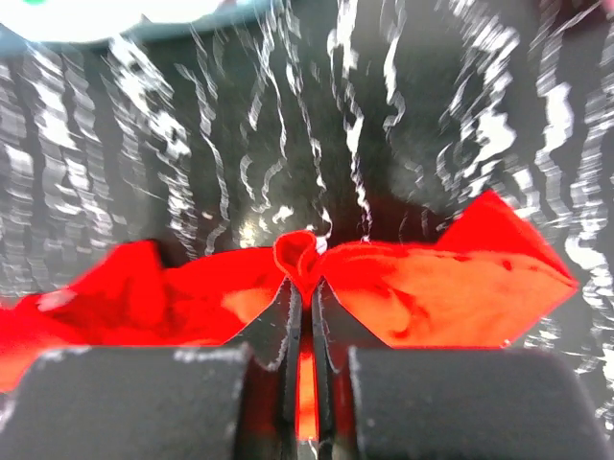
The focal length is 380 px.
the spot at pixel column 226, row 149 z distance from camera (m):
0.38
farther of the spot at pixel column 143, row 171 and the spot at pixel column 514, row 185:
spot at pixel column 143, row 171
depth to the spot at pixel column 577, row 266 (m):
0.34
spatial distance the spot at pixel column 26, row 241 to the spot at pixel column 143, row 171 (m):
0.17
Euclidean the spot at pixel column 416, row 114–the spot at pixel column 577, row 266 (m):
0.20
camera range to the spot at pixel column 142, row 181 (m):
0.39
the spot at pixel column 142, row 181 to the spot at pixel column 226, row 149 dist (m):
0.10
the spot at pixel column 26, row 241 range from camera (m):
0.43
